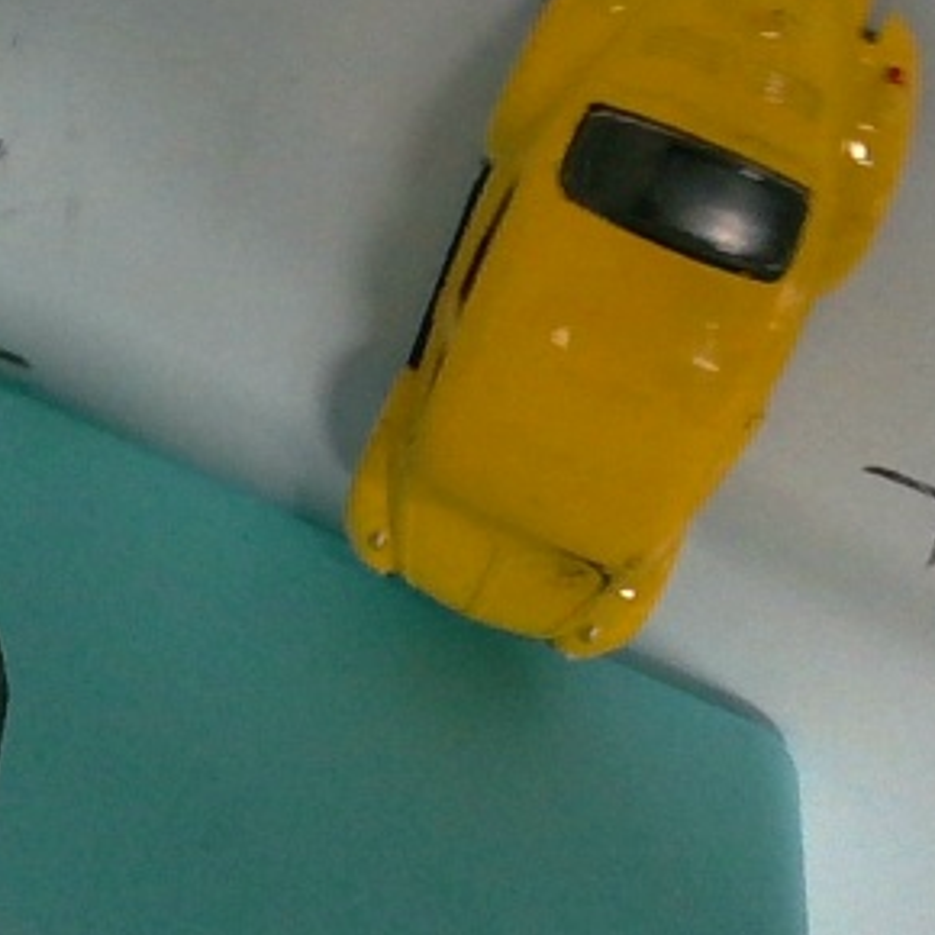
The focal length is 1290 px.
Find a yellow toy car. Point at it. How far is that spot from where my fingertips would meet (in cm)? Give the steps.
Where the fingertips would meet: at (496, 631), depth ≈ 10.2 cm
Yellow toy car: at (643, 295), depth ≈ 14.1 cm
Forward = object depth - fingertip depth = 14.1 - 10.2 = 3.9 cm
Right of the fingertips ≈ 1.9 cm
Down from the fingertips ≈ -2.8 cm
Total distance = sqrt(forward^2 + right^2 + down^2) = sqrt(3.9^2 + 1.9^2 + (-2.8)^2) = 5.2 cm
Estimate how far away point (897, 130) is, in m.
0.137
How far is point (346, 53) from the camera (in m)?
0.177
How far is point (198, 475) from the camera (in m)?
0.219
